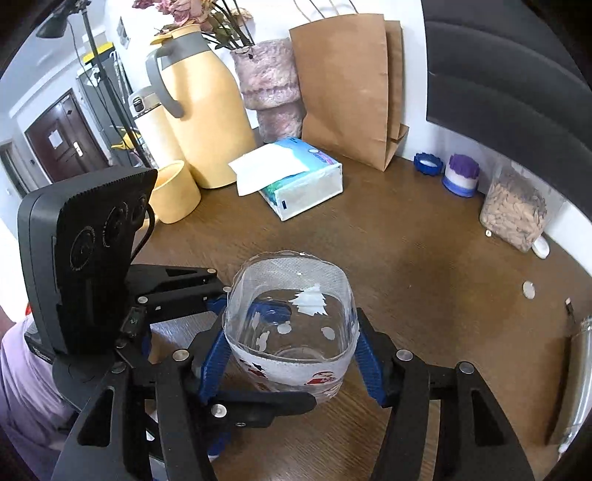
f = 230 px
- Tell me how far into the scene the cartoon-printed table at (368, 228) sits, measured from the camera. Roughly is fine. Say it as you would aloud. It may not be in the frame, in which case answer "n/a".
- n/a
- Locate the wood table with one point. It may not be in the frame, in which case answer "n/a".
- (426, 266)
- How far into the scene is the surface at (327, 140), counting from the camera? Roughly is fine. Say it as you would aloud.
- Forty centimetres
